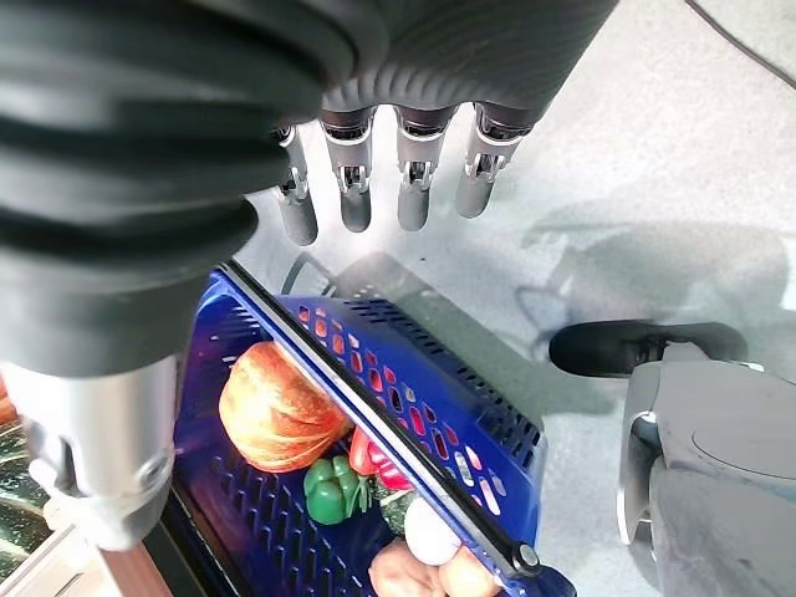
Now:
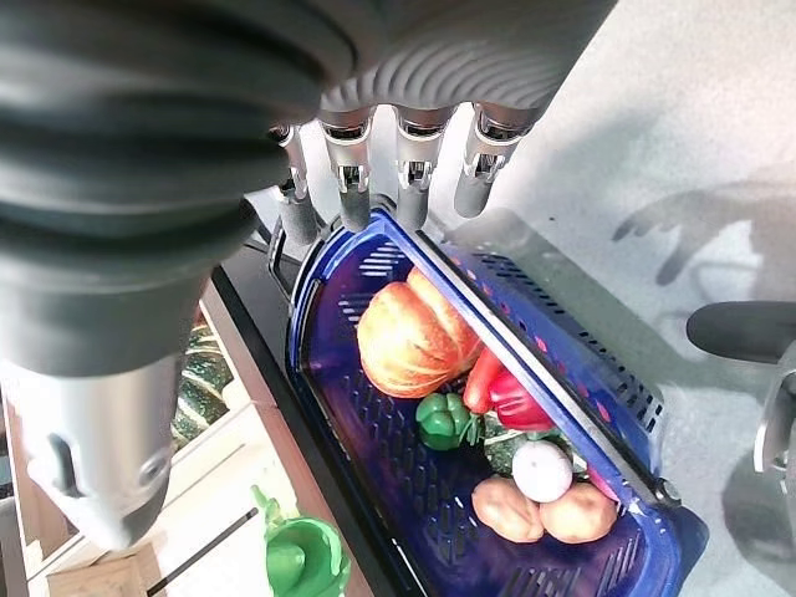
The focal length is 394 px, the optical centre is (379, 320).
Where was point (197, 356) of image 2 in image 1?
[10, 466]
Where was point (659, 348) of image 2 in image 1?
[532, 375]
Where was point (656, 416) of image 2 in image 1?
[533, 446]
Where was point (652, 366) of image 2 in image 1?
[528, 392]
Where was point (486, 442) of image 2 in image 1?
[382, 503]
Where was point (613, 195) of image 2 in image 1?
[472, 234]
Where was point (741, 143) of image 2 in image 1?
[568, 180]
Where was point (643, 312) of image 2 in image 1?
[512, 341]
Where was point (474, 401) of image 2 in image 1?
[359, 462]
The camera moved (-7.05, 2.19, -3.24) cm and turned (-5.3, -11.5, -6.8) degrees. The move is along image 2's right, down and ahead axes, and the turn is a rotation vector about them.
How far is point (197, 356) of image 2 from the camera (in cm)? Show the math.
Match in image 1: (10, 466)
Lens distortion: small
With the camera's turn undone = (10, 466) rotated by (5.3, 11.5, 6.8) degrees = (133, 375)
Parallax in x = 133 - 197 = -64 px
Pixels from centre = 133 - 379 = -246 px
Depth = (focal length × move right - pixels from centre × move ahead) / parallax = (394 × (-7.05) - (-246) × (-3.24)) / (-64) = (-2777.7 - 797.04) / (-64) = -3574.74 / (-64) = 55.9 cm
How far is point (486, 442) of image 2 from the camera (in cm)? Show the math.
Match in image 1: (382, 503)
Lens distortion: small
With the camera's turn undone = (382, 503) rotated by (5.3, 11.5, 6.8) degrees = (441, 467)
Parallax in x = 441 - 486 = -45 px
Pixels from centre = 441 - 379 = 62 px
Depth = (focal length × move right - pixels from centre × move ahead) / parallax = (394 × (-7.05) - 62 × (-3.24)) / (-45) = (-2777.7 - (-200.88)) / (-45) = -2576.82 / (-45) = 57.3 cm
